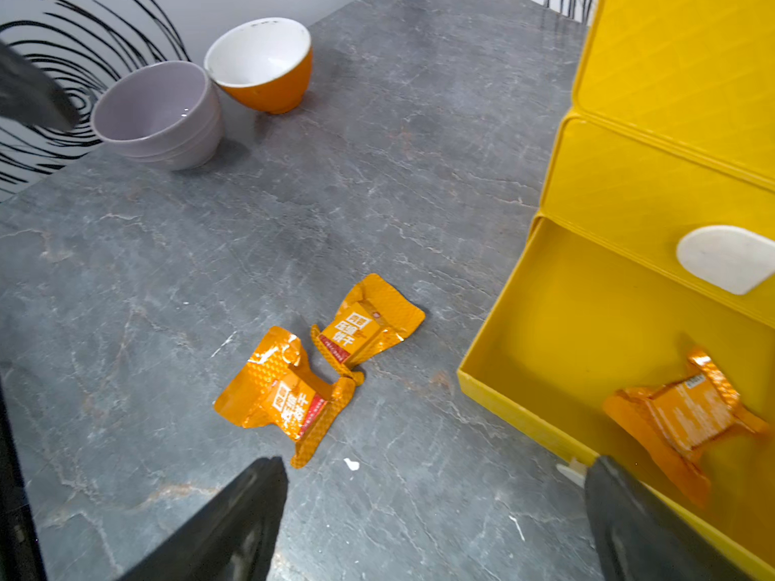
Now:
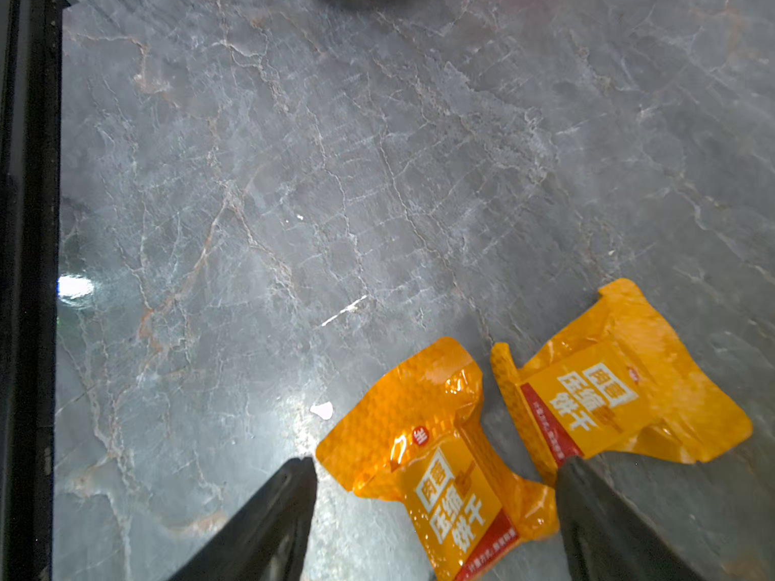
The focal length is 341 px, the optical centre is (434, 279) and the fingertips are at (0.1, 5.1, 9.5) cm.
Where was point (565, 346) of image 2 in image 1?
[342, 313]
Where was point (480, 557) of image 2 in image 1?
[309, 418]
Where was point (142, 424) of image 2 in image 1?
[98, 461]
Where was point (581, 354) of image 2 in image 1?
[345, 312]
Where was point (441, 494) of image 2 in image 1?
[285, 400]
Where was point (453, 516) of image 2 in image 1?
[293, 407]
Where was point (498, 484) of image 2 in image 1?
[315, 386]
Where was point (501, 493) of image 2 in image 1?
[316, 388]
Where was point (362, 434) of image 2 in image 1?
[242, 393]
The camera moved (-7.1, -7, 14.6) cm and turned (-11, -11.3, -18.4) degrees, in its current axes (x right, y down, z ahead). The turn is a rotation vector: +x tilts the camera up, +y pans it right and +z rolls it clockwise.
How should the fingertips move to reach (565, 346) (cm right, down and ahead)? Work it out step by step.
In image 1: (342, 313)
Lens distortion: small
Without the rotation = (342, 313) rotated by (11, 11.3, 18.4) degrees = (415, 229)
Parallax in x = 415 - 565 = -150 px
Pixels from centre = 415 - 434 = -19 px
Depth = (focal length * move right - pixels from centre * move ahead) / parallax = (341 * (-7.1) - (-19) * 14.6) / (-150) = (-2421.1 - (-277.4)) / (-150) = -2143.7 / (-150) = 14.3 cm
Right of the camera ~ 5.5 cm
Down from the camera ~ 2.6 cm
From the fingertips = (right, down, depth) - fingertips = (5.5, 2.6, 14.3) - (0.1, 5.1, 9.5) = (5.4, -2.5, 4.8) cm
Between the fingers? no
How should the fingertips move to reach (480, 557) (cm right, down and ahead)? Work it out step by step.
In image 1: (309, 418)
Lens distortion: small
Without the rotation = (309, 418) rotated by (11, 11.3, 18.4) degrees = (361, 311)
Parallax in y = 311 - 557 = -246 px
Pixels from centre = 311 - 279 = 32 px
Depth = (focal length * move down - pixels from centre * move ahead) / parallax = (341 * (-7) - 32 * 14.6) / (-246) = (-2387 - 467.2) / (-246) = -2854.2 / (-246) = 11.6 cm
Right of the camera ~ 1.6 cm
Down from the camera ~ 8.9 cm
From the fingertips = (right, down, depth) - fingertips = (1.6, 8.9, 11.6) - (0.1, 5.1, 9.5) = (1.5, 3.8, 2.1) cm
Between the fingers? no
